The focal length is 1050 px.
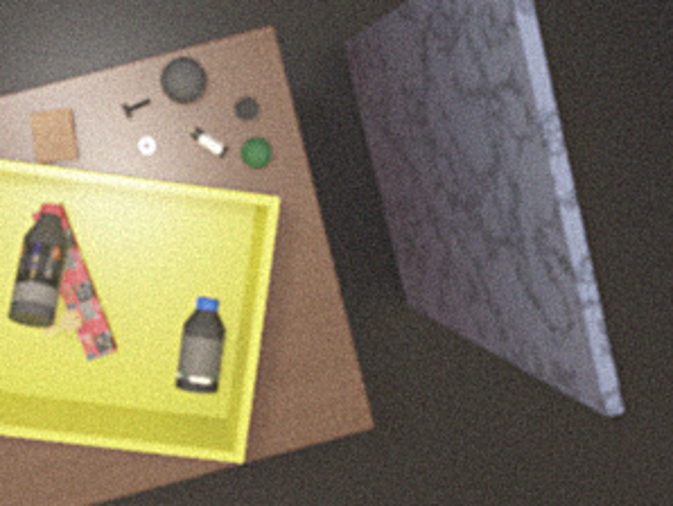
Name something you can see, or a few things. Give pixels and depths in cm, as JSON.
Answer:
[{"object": "ball", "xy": [184, 80], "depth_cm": 124.6}, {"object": "box", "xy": [84, 299], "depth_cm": 126.0}, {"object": "bottle", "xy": [202, 349], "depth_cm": 127.4}]

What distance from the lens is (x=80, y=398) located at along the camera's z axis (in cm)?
130.9

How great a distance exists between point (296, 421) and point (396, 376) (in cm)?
88.7

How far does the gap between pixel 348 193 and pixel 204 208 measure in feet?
2.92

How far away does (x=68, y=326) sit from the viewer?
1.19 m

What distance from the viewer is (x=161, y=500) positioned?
2.17 m

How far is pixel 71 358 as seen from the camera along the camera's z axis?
130.3 centimetres

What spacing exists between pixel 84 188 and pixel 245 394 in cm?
33.9

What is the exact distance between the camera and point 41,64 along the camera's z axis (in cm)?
205.7

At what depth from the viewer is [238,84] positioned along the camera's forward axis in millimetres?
1314

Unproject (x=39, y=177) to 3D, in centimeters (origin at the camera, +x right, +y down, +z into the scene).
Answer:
(-36.9, -9.4, 127.9)

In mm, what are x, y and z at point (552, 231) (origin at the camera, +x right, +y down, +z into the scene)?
(250, -25, 1268)

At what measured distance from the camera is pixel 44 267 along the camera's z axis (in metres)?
1.17

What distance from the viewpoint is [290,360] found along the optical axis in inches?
53.27
